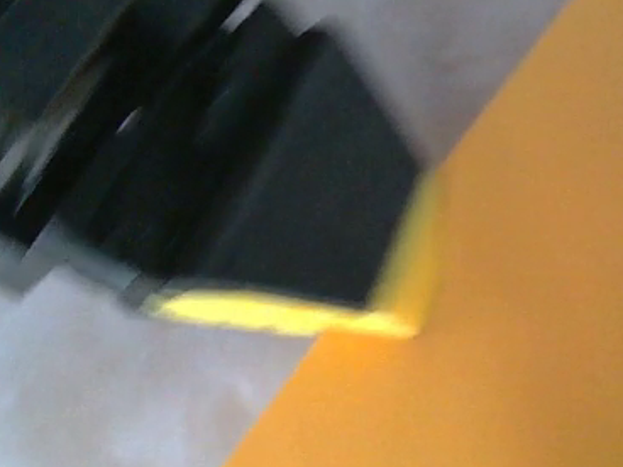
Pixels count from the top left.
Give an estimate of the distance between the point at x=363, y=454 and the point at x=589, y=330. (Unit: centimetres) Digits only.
6.9
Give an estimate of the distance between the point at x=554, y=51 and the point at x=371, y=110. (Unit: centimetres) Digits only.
9.4
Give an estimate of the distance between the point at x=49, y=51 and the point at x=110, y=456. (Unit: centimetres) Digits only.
14.3
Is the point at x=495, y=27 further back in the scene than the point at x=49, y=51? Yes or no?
yes
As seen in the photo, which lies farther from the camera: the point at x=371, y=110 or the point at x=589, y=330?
point at x=589, y=330
